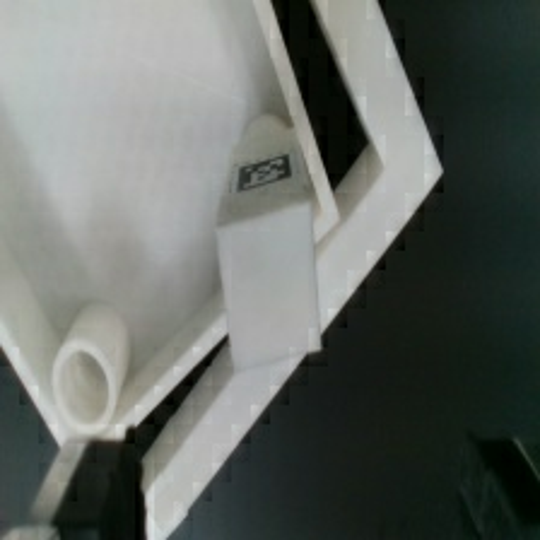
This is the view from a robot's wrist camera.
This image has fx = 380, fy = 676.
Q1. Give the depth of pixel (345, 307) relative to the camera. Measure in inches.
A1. 9.1

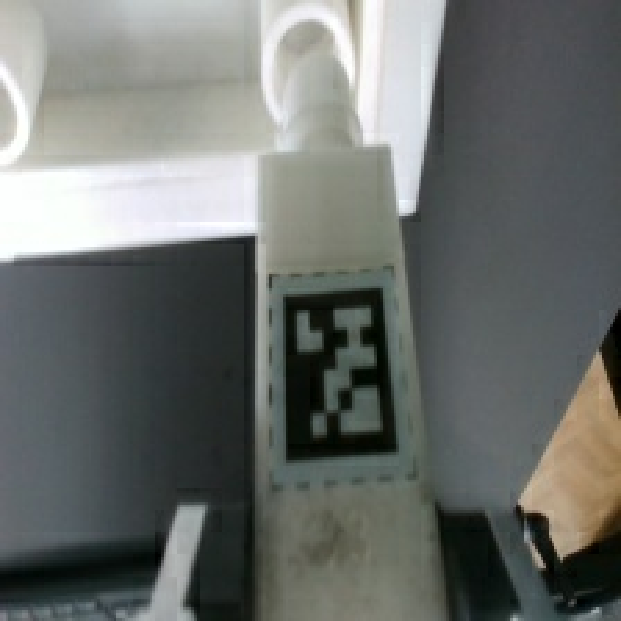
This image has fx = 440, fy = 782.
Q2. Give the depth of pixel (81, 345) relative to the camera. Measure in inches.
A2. 10.6

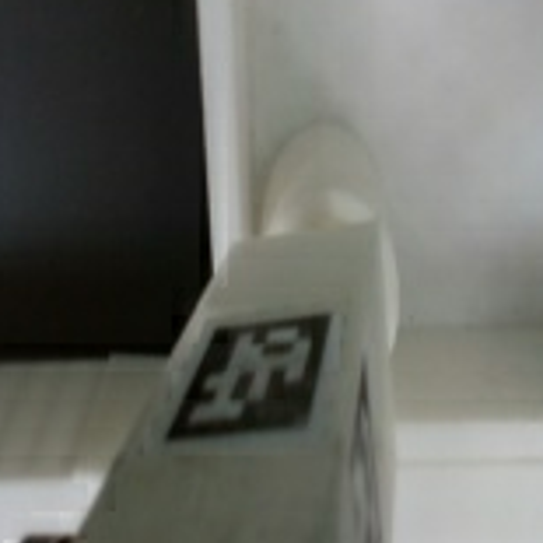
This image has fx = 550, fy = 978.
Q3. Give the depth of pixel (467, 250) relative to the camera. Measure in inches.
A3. 5.8

